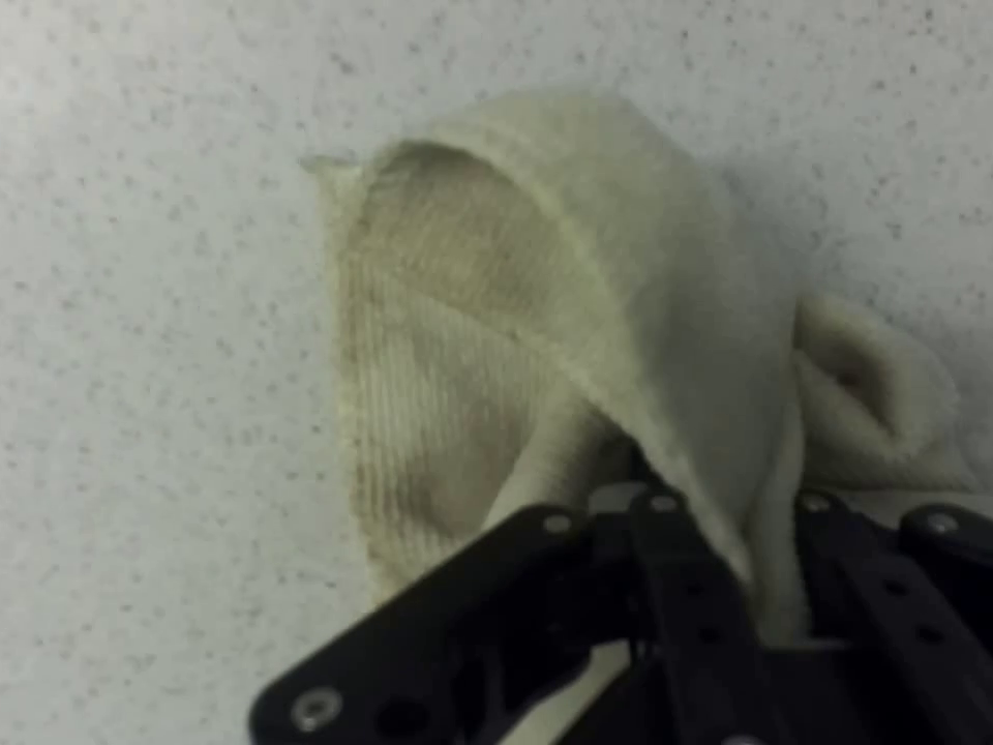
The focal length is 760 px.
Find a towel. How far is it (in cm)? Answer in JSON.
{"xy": [485, 355], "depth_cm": 15.7}
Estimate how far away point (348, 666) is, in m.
0.090
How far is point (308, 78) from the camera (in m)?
0.156
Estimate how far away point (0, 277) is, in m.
0.160
